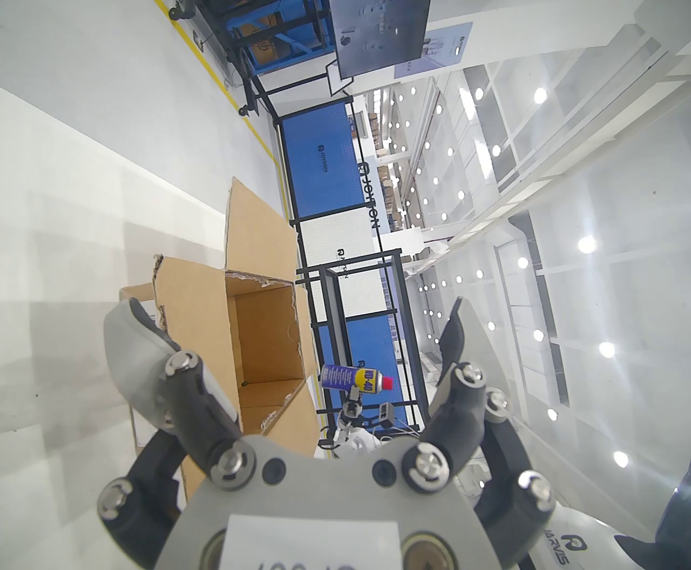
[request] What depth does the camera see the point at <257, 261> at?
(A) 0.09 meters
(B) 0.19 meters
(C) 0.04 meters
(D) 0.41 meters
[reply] D
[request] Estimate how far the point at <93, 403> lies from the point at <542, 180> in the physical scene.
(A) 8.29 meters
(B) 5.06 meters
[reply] B
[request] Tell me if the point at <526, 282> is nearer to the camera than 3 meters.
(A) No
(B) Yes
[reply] A
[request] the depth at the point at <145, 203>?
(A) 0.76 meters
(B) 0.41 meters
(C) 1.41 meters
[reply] B
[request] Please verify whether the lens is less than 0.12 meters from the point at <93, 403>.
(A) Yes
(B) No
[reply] B
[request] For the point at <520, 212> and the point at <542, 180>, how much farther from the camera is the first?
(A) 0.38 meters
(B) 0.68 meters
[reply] B
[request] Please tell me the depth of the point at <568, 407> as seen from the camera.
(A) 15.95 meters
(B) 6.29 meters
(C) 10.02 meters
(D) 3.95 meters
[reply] D
